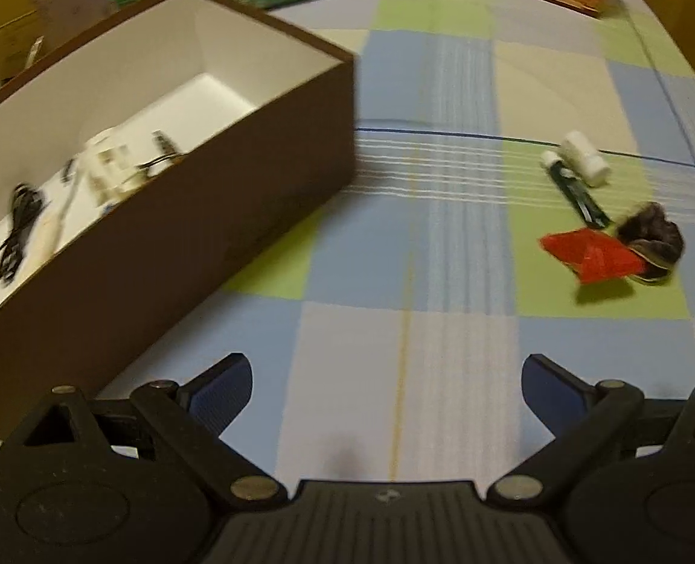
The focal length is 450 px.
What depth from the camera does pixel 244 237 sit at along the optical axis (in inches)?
11.76

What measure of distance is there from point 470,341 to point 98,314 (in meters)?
0.23

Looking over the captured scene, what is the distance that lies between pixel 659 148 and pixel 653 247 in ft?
0.56

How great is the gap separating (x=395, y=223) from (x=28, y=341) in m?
0.26

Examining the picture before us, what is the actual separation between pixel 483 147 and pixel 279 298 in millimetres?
216

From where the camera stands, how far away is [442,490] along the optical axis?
0.06 m

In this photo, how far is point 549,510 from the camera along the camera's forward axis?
57 mm

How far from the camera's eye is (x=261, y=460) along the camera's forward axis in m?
0.26

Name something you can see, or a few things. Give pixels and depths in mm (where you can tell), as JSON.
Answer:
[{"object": "cloth", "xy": [397, 288], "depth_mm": 307}, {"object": "box", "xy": [168, 228], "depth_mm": 241}, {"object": "black cable", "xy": [20, 228]}]

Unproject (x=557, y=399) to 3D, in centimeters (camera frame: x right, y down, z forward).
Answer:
(5.4, 3.1, 10.5)

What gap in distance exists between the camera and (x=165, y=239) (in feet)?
0.80

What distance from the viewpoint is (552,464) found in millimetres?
65

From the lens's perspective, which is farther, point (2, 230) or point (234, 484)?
point (2, 230)

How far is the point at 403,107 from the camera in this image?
1.290 feet

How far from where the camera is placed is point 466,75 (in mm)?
414

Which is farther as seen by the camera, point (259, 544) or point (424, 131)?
point (424, 131)

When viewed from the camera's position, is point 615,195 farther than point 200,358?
Yes

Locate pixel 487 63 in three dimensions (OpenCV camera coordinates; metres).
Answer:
(0.147, -0.234, 0.425)
